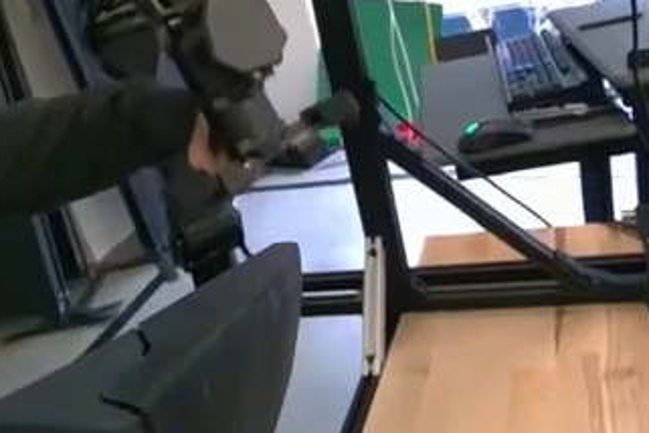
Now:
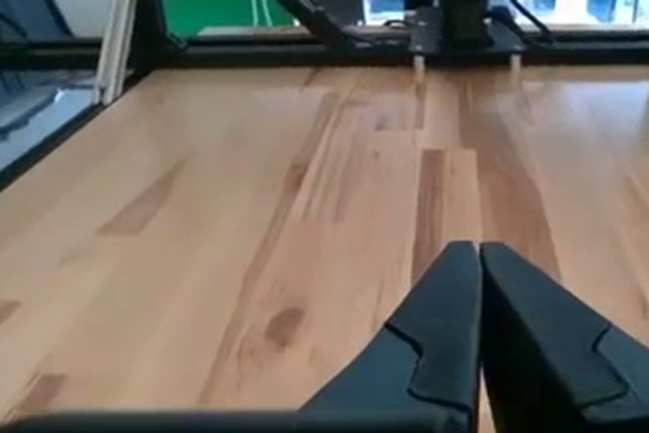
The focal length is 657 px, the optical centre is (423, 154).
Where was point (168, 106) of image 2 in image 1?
[436, 378]
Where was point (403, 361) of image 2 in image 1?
on the gripper
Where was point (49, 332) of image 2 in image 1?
out of view
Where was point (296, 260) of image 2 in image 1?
out of view
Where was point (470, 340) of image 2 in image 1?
on the gripper
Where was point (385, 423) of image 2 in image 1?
on the gripper
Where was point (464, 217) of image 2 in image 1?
out of view
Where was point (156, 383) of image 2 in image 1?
out of view
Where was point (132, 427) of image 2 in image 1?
on the gripper
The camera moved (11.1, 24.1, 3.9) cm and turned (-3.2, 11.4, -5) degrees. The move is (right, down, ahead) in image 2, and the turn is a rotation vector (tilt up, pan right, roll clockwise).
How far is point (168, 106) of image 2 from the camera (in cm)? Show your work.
Match in image 1: (436, 378)
Lens distortion: small
Without the rotation = (436, 378) rotated by (3.2, -11.4, 5) degrees = (287, 336)
Disparity in y = 336 - 106 = 230 px
Pixels from centre = 336 - 154 = 182 px
Depth = (focal length * move down - pixels from centre * move ahead) / disparity = (657 * 24.1 - 182 * 3.9) / 230 = (15833.7 - 709.8) / 230 = 15123.9 / 230 = 65.8 cm
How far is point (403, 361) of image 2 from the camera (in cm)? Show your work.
Match in image 1: it moves with the camera, so can't triangulate
Estimated depth: about 6.6 cm
